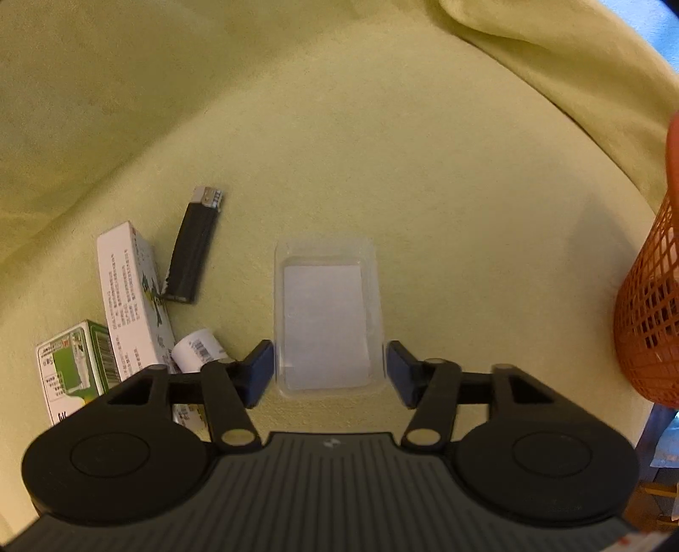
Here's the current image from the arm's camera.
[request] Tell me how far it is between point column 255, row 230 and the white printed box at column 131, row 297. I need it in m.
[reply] 0.092
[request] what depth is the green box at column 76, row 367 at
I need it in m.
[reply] 0.132
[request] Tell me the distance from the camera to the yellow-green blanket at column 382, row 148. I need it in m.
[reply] 0.232
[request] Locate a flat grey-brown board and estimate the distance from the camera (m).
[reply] not found
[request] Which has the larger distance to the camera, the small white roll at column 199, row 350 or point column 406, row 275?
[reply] point column 406, row 275
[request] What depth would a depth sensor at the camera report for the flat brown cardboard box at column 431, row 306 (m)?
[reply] not found
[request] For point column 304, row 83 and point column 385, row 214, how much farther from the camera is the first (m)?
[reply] 0.042
